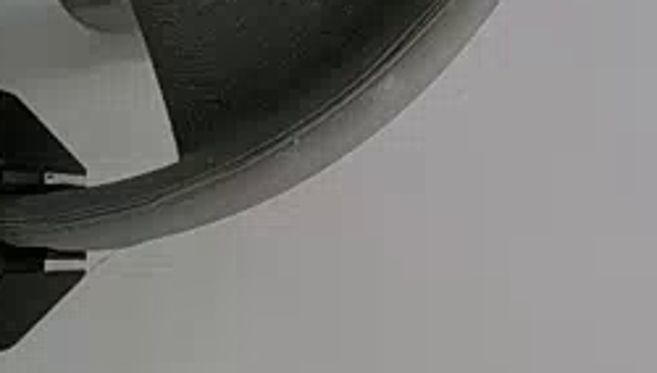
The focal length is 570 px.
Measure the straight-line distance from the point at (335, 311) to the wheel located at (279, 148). 240 millimeters
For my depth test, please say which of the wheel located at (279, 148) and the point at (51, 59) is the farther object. the point at (51, 59)
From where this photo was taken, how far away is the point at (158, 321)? 340 millimeters
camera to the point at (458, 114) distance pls 351 millimeters
